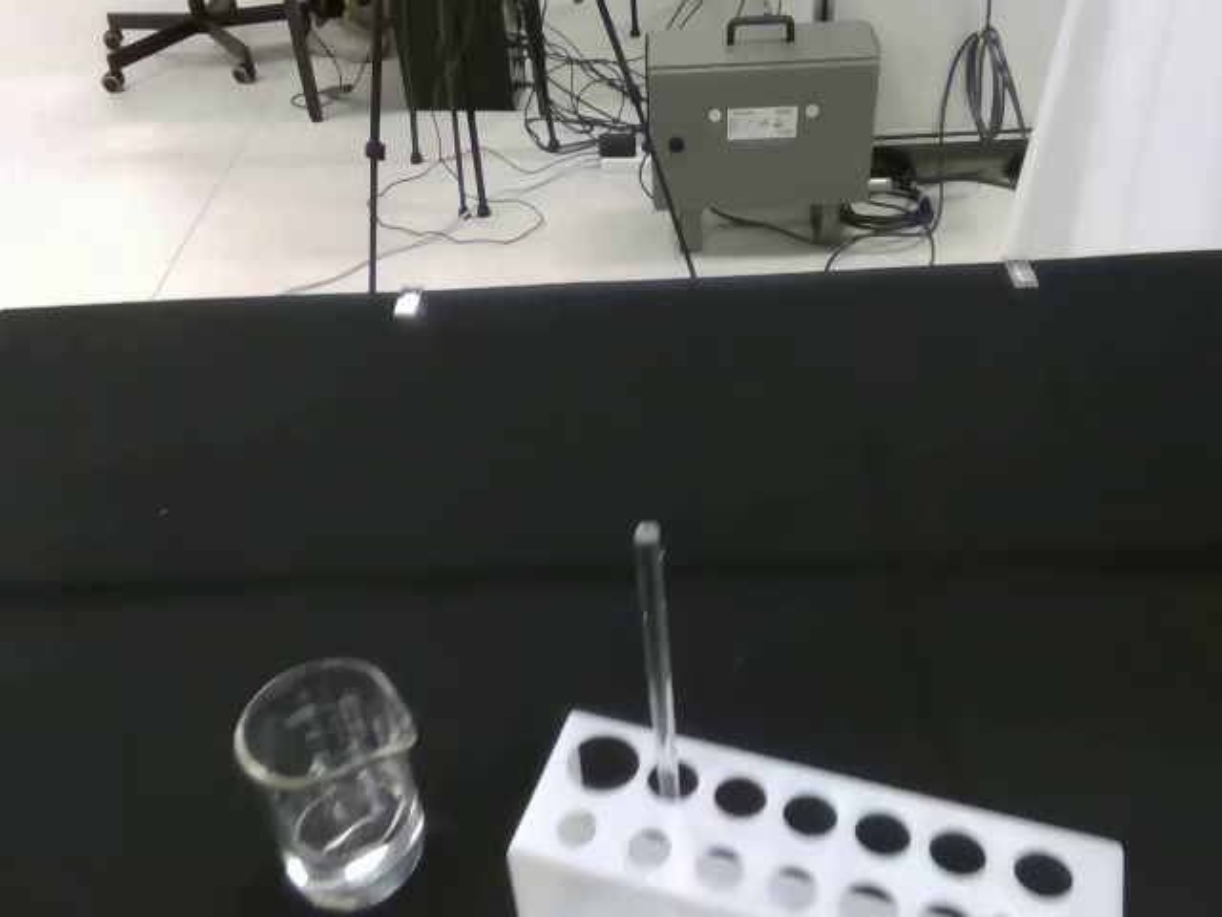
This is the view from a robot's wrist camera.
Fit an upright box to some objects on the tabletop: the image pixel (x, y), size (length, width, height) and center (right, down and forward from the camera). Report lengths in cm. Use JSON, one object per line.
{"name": "glass beaker", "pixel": [327, 744], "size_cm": [7.2, 6.8, 9.7], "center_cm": [-12.4, 15.0, 53.7]}

